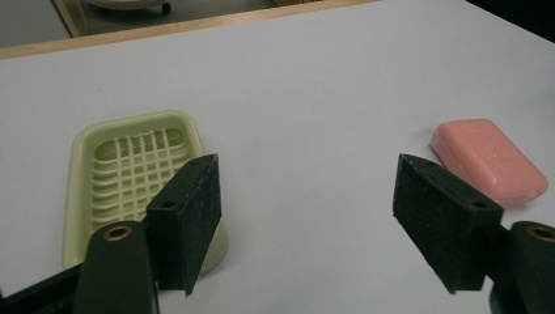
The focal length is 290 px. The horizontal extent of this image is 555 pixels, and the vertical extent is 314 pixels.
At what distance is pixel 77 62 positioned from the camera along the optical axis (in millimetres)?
310

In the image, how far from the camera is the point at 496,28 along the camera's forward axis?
1.428 ft

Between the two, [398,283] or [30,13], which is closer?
[398,283]

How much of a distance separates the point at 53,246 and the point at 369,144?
0.250 metres

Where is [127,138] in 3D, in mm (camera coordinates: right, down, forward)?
(-115, -15, 217)

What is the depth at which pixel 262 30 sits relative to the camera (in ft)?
1.249

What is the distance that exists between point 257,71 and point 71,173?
20.7 centimetres

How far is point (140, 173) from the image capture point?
0.202 m

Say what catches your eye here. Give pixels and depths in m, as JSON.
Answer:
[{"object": "pink soap bar", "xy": [491, 157], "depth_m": 0.220}, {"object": "dish", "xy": [134, 178], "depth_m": 0.199}]

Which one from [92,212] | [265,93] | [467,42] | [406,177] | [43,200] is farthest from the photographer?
[467,42]

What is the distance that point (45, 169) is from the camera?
0.717 ft

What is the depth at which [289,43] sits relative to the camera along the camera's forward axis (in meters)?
0.364

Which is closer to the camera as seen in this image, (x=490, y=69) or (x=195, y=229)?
(x=195, y=229)

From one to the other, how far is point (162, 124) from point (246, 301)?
14.4 cm

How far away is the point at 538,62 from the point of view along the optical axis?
37.6 cm

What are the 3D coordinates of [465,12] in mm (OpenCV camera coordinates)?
(311, -240, 467)

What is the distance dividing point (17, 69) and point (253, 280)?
32.9 centimetres

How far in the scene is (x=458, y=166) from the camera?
227 mm
